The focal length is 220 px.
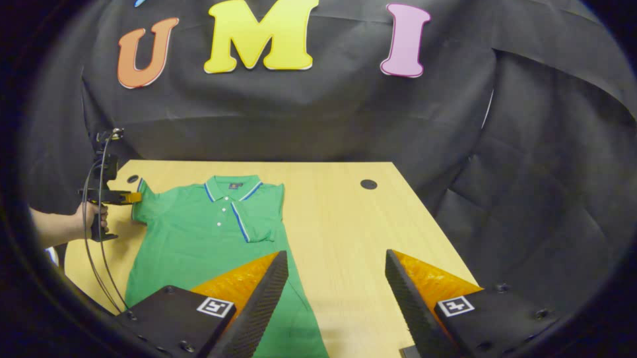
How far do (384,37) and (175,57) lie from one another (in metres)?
0.699

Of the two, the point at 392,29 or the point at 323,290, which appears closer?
the point at 323,290

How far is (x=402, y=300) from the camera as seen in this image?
98 mm

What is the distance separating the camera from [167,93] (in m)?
0.542

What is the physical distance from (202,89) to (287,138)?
360 mm

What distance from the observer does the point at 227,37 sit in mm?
469

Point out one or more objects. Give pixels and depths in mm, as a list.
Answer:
- table (346, 231): 477 mm

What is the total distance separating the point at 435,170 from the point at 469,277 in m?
0.580

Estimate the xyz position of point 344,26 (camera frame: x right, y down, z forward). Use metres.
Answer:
(0.069, -0.516, 0.470)

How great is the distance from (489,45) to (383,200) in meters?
0.783

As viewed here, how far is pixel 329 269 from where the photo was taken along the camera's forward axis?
38.1 cm

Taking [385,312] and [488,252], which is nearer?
[385,312]

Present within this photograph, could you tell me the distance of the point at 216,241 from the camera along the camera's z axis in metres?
0.420

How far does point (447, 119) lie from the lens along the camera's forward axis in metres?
0.645

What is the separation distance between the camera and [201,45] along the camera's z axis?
473 millimetres

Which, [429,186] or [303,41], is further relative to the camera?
[429,186]

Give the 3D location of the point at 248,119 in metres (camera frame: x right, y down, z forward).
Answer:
(-0.233, -0.219, 0.643)

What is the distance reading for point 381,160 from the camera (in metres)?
0.778
